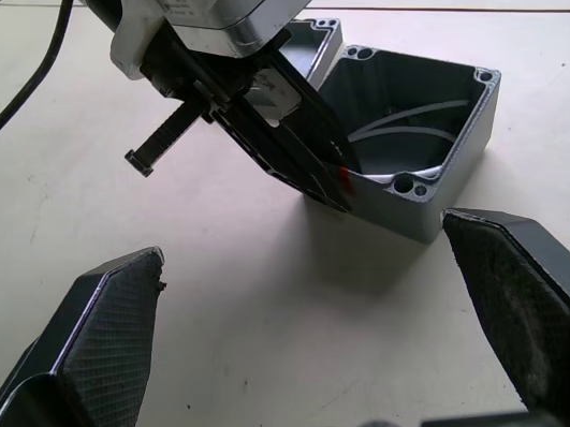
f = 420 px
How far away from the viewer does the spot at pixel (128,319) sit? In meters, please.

About 0.081 m from the camera.

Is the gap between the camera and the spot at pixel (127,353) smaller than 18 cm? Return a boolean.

true

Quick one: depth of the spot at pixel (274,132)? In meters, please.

Roughly 0.174 m from the viewpoint.

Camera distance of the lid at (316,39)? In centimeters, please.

Approximately 23.4 cm.

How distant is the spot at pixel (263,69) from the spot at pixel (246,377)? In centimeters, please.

12.8 cm

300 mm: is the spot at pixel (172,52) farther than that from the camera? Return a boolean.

false

